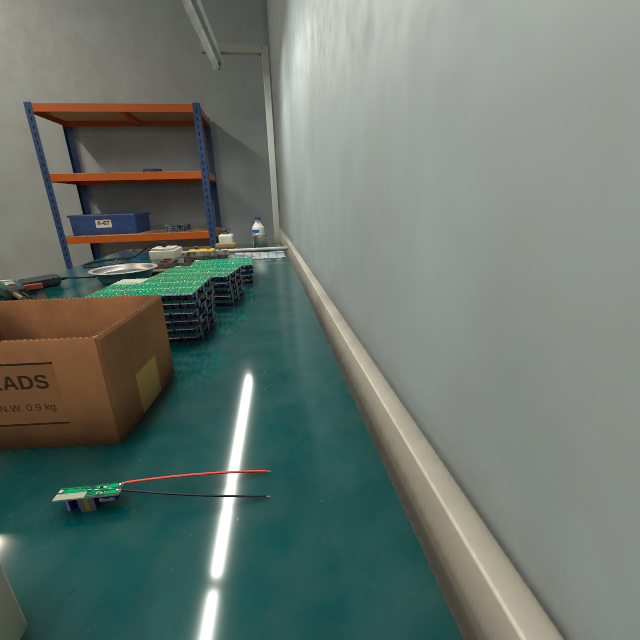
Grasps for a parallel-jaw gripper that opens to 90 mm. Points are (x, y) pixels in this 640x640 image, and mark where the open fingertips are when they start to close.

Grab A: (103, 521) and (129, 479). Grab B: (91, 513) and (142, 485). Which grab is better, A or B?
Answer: A

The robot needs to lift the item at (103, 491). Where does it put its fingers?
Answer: [[86, 526], [137, 478]]

